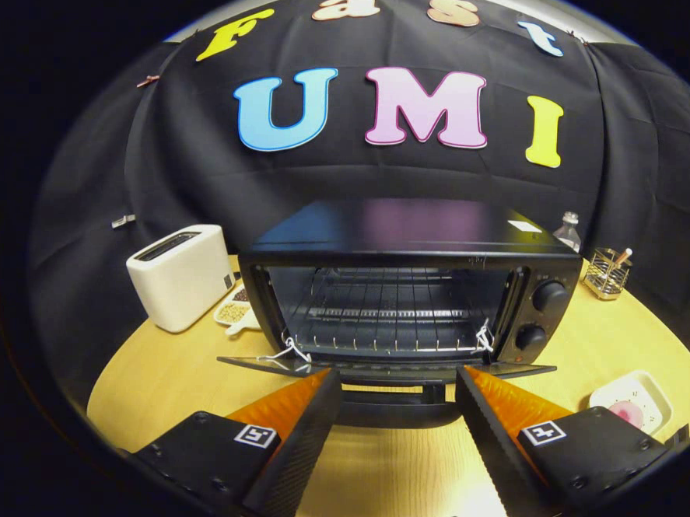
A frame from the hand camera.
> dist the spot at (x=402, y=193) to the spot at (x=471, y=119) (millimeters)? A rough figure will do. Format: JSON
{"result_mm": 357}
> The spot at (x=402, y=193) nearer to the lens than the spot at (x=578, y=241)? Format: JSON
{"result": false}
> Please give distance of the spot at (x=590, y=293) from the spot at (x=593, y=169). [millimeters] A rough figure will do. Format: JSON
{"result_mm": 673}
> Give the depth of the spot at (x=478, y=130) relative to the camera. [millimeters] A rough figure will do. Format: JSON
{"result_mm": 606}
